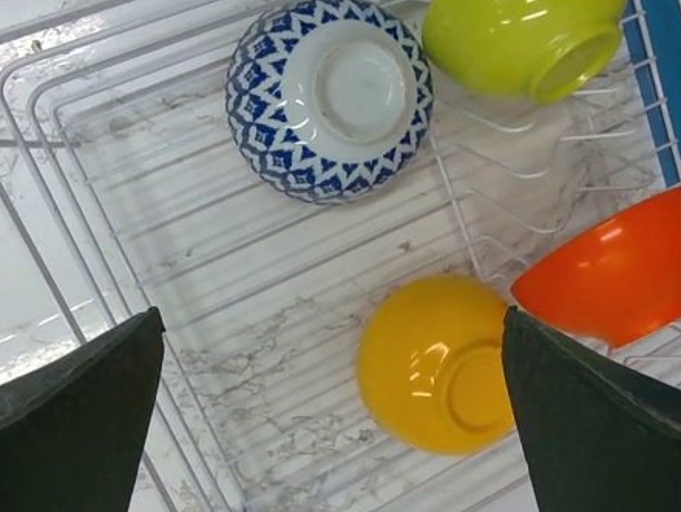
Ignoring the half of the frame that the lime-green bowl seen at <521, 20> is in, which half remains to look at, right or left?
1. left 2. right
1. left
Suppose the lens faces south horizontally: is the lime-green bowl seen at <521, 20> more to the east or west of the image centre?
1. west 2. east
1. west
